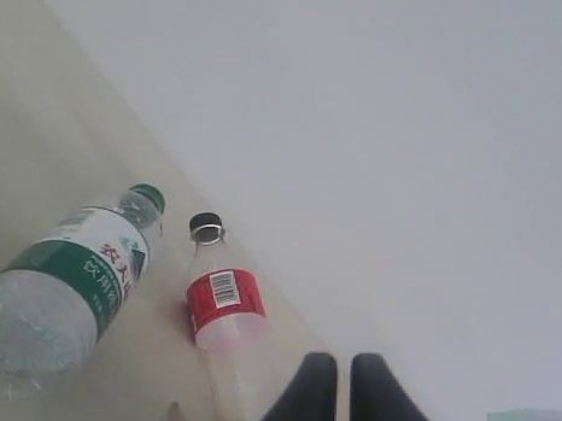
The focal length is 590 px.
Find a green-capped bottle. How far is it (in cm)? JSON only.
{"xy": [62, 293], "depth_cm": 30.8}
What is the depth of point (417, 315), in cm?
76.7
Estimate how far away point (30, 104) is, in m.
0.491
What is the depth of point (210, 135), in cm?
65.7
